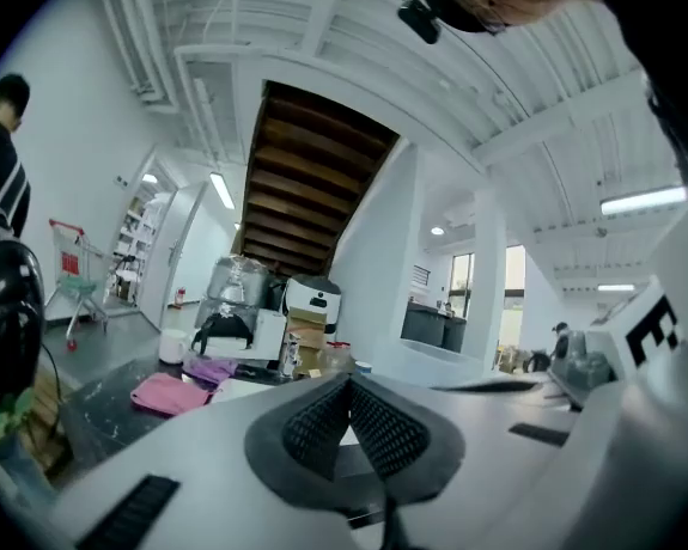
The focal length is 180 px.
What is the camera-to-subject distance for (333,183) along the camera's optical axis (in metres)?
1.804

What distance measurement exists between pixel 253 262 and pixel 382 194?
146.5 cm

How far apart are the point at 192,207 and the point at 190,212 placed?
6.9 centimetres

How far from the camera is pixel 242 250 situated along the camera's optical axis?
2.386 metres

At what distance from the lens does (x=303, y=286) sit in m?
1.626

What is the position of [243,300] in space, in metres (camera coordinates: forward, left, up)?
(1.471, 0.889, -0.220)

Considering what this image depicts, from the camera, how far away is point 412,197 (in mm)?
1270

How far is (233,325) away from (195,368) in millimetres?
815

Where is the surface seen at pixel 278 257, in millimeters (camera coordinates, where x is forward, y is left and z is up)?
(2584, 970, 261)

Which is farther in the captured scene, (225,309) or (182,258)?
(182,258)

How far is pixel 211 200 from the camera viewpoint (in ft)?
10.486

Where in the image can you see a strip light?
(645,201)

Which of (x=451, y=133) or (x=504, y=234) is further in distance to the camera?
(x=504, y=234)

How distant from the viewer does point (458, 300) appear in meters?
6.634

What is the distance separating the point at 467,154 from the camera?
126.8 centimetres

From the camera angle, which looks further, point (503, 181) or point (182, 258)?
point (182, 258)

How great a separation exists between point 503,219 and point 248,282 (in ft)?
8.266

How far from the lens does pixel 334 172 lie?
1.774m
